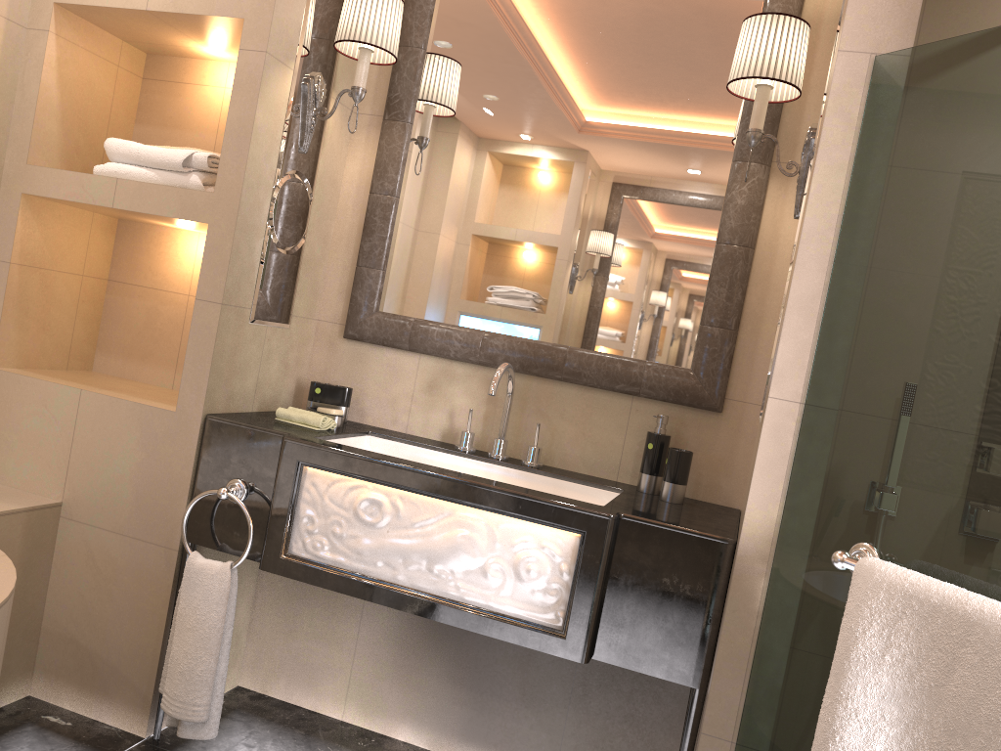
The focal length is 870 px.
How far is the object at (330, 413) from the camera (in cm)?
244.9
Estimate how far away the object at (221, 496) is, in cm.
213.7
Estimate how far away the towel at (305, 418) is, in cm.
235.0
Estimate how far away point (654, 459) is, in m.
2.262
